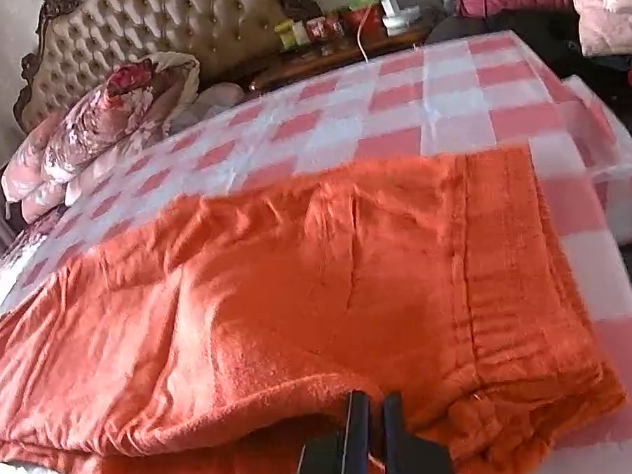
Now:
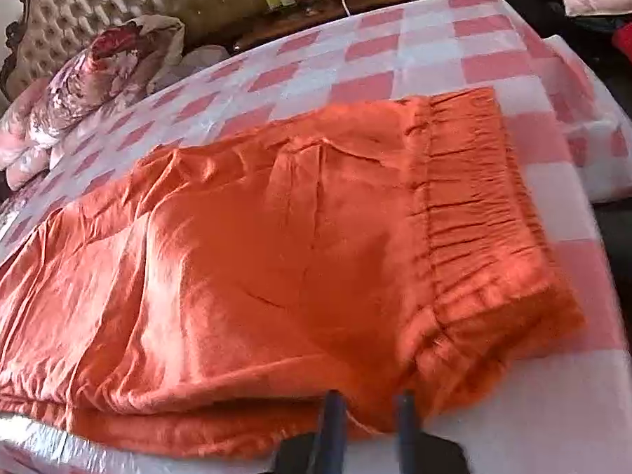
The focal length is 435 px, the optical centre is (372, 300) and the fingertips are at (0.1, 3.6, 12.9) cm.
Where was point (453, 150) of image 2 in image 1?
[489, 212]
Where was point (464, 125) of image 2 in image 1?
[499, 186]
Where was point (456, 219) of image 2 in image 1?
[495, 287]
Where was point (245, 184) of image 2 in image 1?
[278, 234]
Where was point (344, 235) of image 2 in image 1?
[381, 297]
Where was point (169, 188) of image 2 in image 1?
[199, 239]
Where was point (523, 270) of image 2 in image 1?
[566, 346]
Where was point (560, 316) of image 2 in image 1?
[604, 396]
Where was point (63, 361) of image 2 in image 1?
[90, 410]
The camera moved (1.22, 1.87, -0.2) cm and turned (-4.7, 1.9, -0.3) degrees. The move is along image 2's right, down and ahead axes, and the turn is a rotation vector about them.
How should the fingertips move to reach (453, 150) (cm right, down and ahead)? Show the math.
In image 1: (489, 212)
Lens distortion: too large to triangulate
Depth by eye ≈ 19.5 cm
Right of the camera ≈ 3.9 cm
Down from the camera ≈ -7.1 cm
Offset = (right, down, depth) - fingertips = (3.9, -7.1, 19.5) - (0.1, 3.6, 12.9) = (3.8, -10.7, 6.6) cm
Would the fingertips close on that exact spot? no
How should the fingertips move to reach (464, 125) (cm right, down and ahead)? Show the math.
In image 1: (499, 186)
Lens distortion: too large to triangulate
Depth by eye ≈ 20.4 cm
Right of the camera ≈ 4.7 cm
Down from the camera ≈ -8.9 cm
Offset = (right, down, depth) - fingertips = (4.7, -8.9, 20.4) - (0.1, 3.6, 12.9) = (4.6, -12.5, 7.5) cm
Would the fingertips close on that exact spot? no
